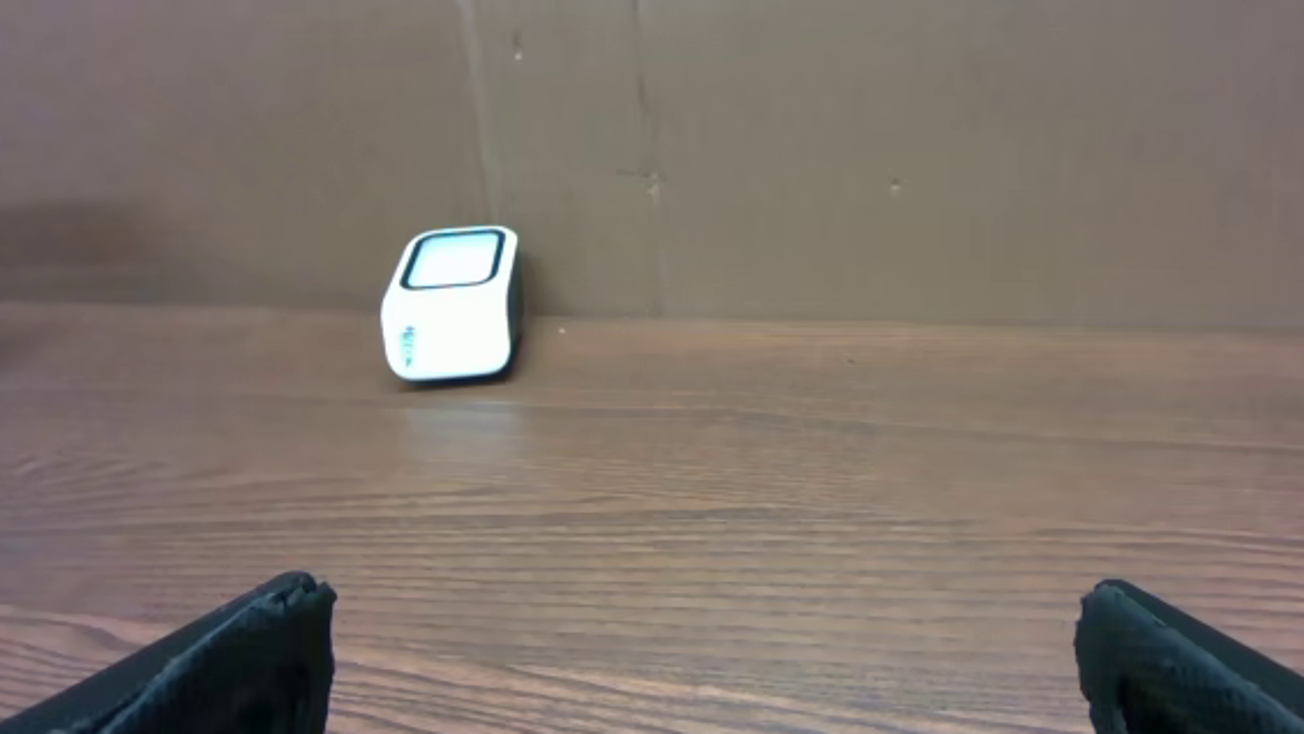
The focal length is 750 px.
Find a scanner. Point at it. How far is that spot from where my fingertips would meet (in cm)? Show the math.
Where the fingertips would meet: pixel (718, 615), depth ≈ 9.5 cm
Scanner: pixel (453, 305), depth ≈ 53.4 cm
Ahead = object depth - fingertip depth = 53.4 - 9.5 = 43.9 cm
Right of the fingertips ≈ -19.1 cm
Down from the fingertips ≈ -6.0 cm
Straight-line distance = sqrt(ahead^2 + right^2 + down^2) = sqrt(43.9^2 + (-19.1)^2 + (-6.0)^2) = 48.2 cm
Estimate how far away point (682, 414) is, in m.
0.506
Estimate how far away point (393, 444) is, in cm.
48.8
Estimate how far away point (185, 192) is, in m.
0.698
